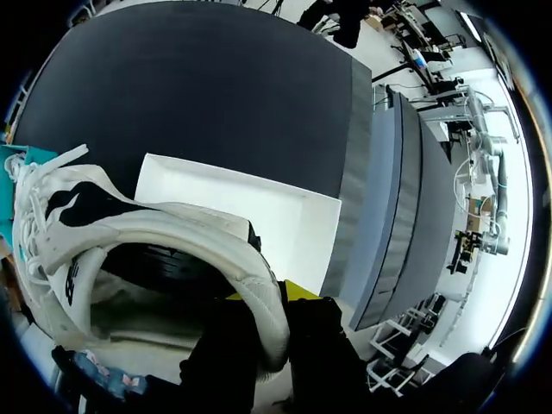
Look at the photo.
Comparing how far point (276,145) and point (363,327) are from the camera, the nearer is point (276,145).
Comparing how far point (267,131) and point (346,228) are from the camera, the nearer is point (267,131).
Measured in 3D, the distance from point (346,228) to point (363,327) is 61.7 centimetres.
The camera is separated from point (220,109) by 38.4 centimetres.
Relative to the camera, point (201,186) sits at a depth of 39.2 centimetres.
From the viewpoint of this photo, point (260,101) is 41.7 centimetres away.
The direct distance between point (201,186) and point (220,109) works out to 19.8 centimetres.
